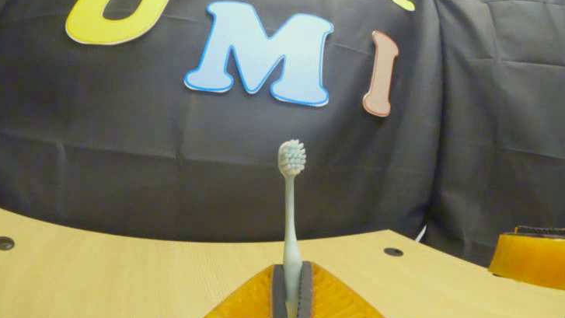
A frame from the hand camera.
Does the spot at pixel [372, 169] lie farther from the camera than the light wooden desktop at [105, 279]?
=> Yes.
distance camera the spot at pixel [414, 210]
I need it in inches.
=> 38.1 inches.
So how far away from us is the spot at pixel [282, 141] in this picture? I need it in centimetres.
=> 68.2 centimetres.
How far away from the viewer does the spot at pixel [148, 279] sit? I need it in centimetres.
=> 33.5 centimetres.
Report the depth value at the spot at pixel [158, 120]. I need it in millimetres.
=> 549 millimetres.
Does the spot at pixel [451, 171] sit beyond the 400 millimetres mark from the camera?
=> Yes.
